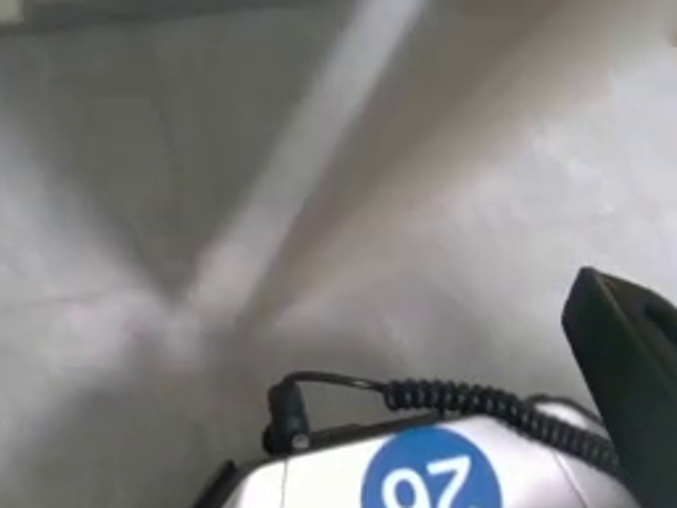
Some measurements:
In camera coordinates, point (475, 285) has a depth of 35.5 in.
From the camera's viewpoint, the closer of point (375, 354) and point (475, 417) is point (475, 417).
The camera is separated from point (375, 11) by 36.0 in.
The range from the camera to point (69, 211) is 30.6 in.
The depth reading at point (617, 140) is 38.9 in.
